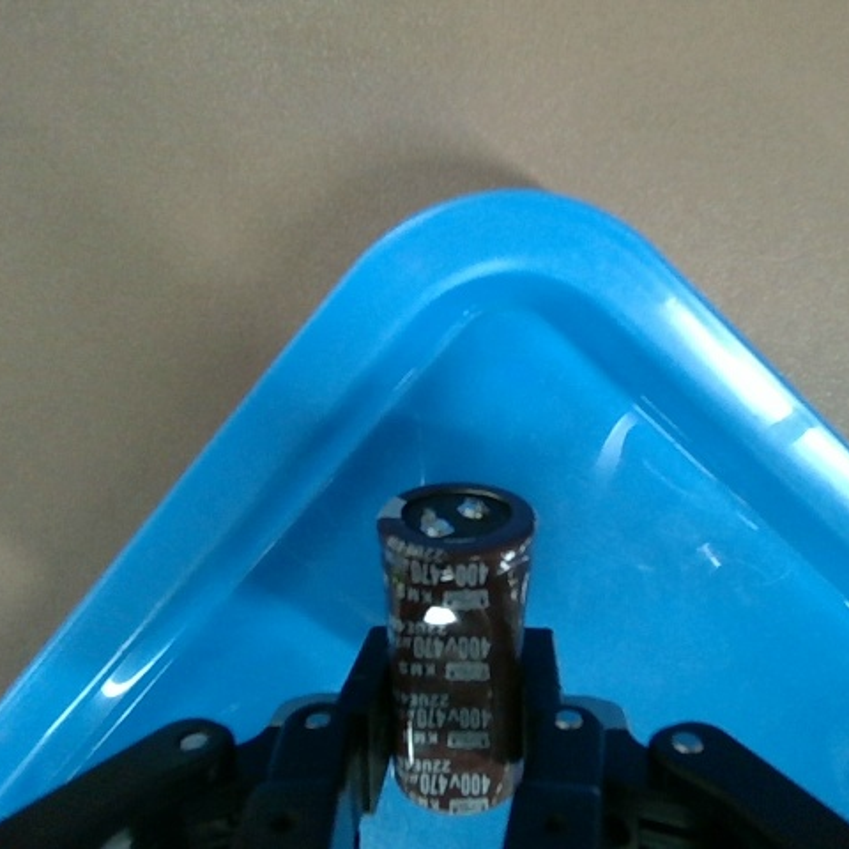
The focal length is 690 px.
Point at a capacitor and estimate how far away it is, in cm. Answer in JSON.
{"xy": [457, 657], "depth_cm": 12.3}
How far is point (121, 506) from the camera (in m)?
0.163
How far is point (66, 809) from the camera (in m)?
0.094
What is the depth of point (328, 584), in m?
0.168
